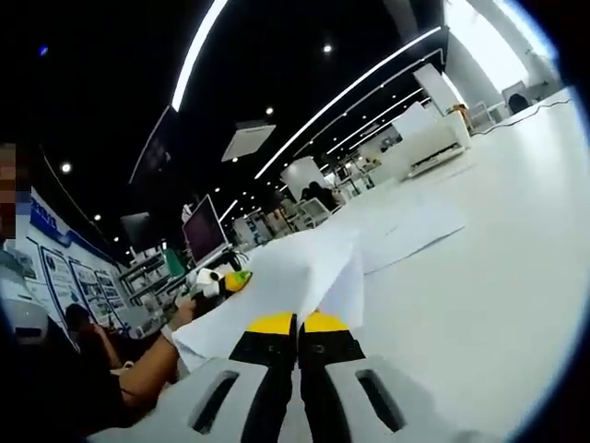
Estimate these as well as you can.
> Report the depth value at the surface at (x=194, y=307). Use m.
~0.307 metres
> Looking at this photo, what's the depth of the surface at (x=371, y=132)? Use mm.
~4877 millimetres
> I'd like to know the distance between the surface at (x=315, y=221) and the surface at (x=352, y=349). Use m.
~3.402 metres
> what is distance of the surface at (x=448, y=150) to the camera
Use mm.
~557 millimetres
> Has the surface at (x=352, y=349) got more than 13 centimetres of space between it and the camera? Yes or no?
no
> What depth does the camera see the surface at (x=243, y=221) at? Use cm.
~518.7 centimetres
